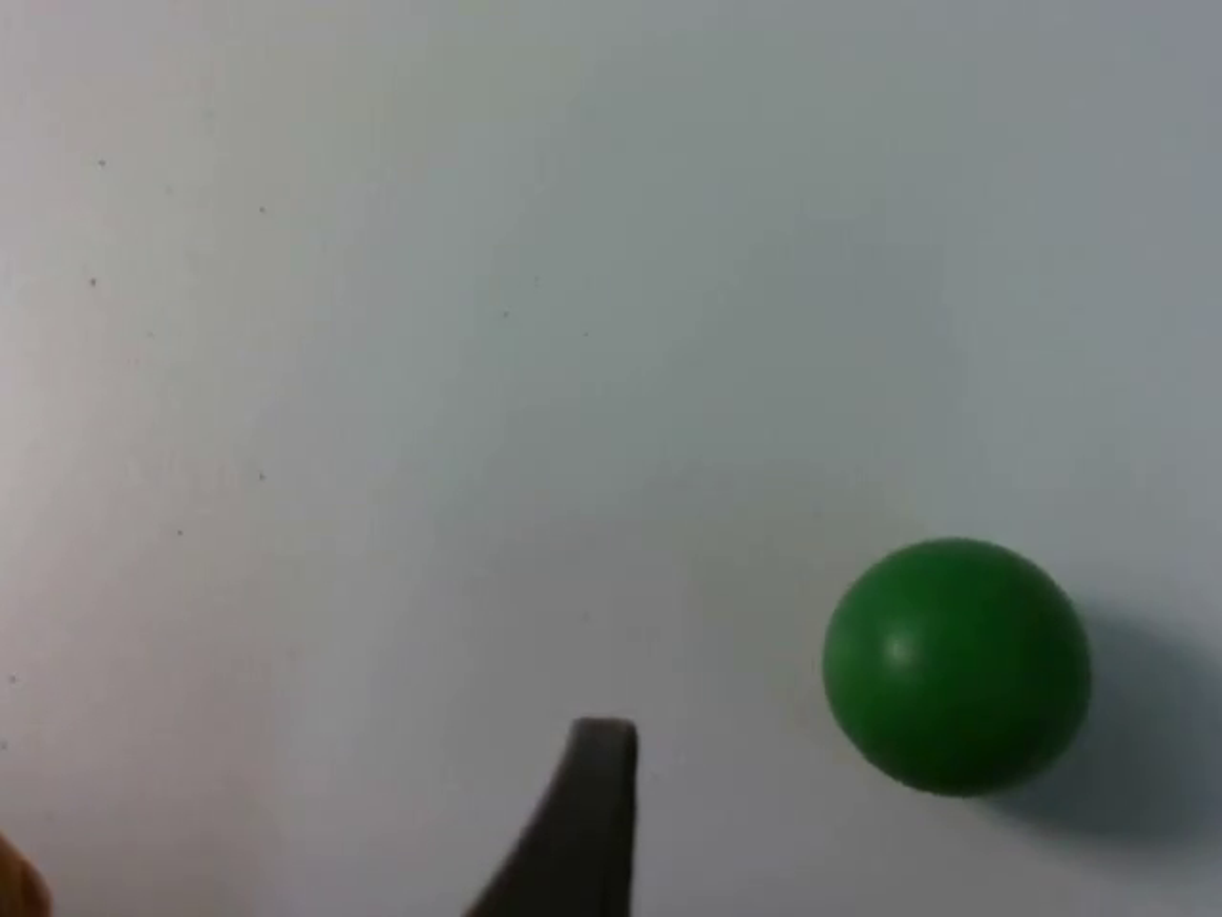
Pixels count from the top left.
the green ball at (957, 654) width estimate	4.1cm
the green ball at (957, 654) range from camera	18.1cm
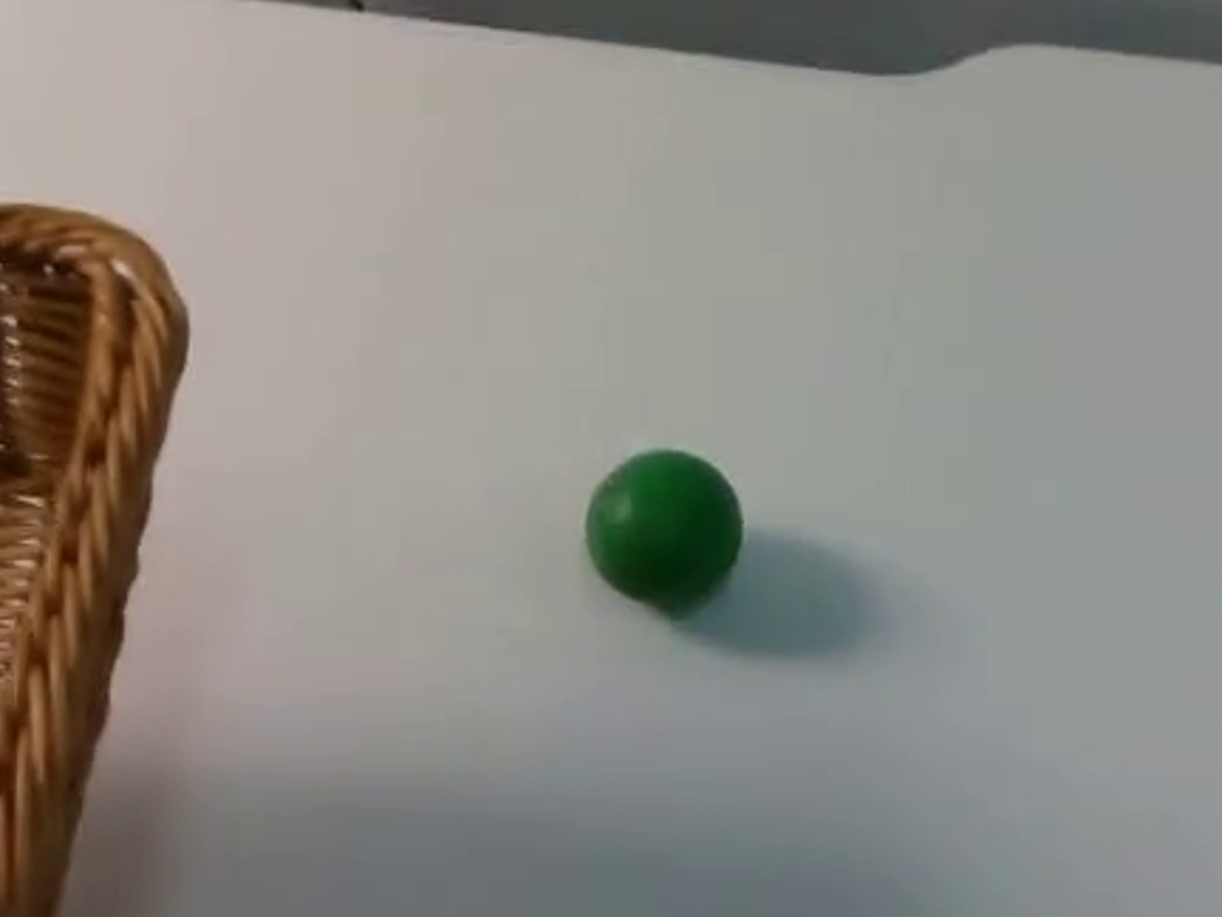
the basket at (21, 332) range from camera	43.2cm
